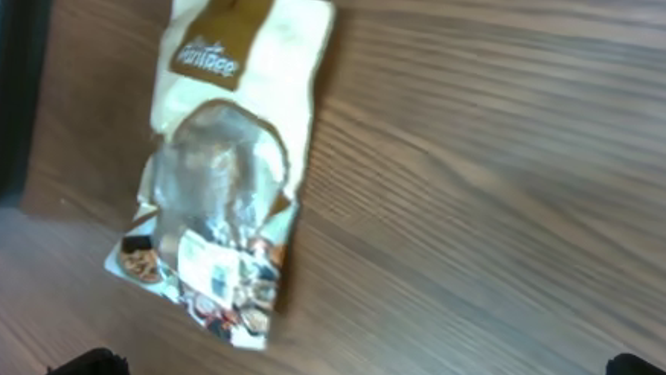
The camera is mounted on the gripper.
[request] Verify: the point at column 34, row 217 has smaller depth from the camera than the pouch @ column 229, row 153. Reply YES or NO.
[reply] NO
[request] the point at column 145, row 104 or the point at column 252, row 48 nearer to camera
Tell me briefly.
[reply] The point at column 252, row 48, I think.
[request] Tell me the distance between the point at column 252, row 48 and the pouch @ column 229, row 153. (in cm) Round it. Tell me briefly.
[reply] About 7 centimetres.
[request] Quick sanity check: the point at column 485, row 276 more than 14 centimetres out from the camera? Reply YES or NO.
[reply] YES
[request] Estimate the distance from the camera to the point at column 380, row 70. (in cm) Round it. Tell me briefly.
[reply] Estimated at 29 centimetres.
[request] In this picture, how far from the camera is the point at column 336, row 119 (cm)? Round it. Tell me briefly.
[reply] Maybe 31 centimetres.
